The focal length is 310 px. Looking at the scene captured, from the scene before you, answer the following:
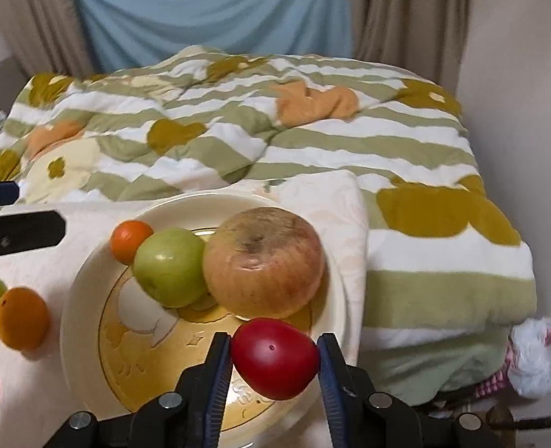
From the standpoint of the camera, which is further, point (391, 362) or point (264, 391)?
point (391, 362)

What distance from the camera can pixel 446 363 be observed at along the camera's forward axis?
393 mm

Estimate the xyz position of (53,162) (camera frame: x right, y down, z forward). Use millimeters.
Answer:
(-619, -199, 682)

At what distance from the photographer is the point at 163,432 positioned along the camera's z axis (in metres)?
0.06

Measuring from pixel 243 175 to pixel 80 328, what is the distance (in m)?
0.47

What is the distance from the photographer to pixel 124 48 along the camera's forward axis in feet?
4.19

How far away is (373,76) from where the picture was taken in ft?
2.86

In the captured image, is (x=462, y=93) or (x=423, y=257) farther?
(x=462, y=93)

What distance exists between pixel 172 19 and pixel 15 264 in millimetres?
1395

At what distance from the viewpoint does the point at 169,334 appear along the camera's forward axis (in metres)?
0.20

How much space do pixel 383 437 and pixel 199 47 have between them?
1386mm

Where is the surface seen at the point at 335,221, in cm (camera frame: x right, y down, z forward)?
(4.9, -0.2, 24.6)

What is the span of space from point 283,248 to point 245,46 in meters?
1.42

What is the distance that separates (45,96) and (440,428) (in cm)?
133.1

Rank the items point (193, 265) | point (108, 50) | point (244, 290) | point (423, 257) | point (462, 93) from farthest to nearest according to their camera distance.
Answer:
point (108, 50) → point (462, 93) → point (423, 257) → point (193, 265) → point (244, 290)

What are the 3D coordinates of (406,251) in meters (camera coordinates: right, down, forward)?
(0.168, 0.032, 0.365)

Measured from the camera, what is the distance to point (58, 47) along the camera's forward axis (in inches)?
42.01

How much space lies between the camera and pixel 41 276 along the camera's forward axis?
24.8 centimetres

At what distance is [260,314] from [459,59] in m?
1.23

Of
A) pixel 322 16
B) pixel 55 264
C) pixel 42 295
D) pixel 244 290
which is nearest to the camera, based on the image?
pixel 244 290

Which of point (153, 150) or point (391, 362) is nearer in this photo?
point (391, 362)

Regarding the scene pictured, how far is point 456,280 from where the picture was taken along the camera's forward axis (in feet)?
1.07

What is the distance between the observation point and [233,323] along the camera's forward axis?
0.651ft
